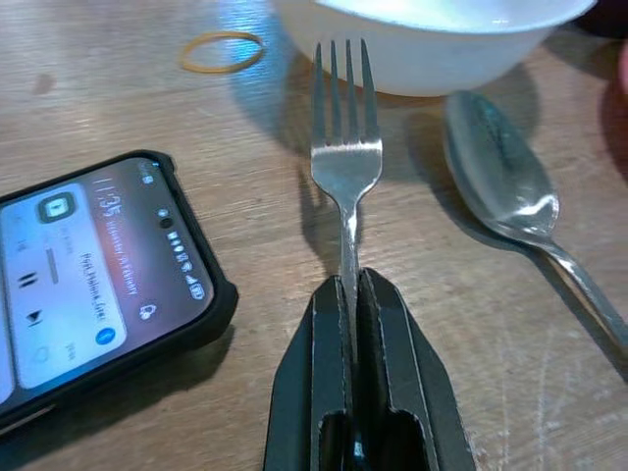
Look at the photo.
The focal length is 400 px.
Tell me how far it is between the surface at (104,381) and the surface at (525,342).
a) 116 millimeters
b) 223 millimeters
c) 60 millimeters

a

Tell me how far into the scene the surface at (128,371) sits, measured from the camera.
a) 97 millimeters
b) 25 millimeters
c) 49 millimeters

a

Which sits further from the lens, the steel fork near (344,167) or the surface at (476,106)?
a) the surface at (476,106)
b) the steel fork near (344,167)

a

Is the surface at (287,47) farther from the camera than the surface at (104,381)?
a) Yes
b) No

a

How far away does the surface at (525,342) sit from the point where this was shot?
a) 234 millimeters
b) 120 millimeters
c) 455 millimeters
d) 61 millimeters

b

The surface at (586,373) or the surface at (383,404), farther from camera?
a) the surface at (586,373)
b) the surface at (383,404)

a

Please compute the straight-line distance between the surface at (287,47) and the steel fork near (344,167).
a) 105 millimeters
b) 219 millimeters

a

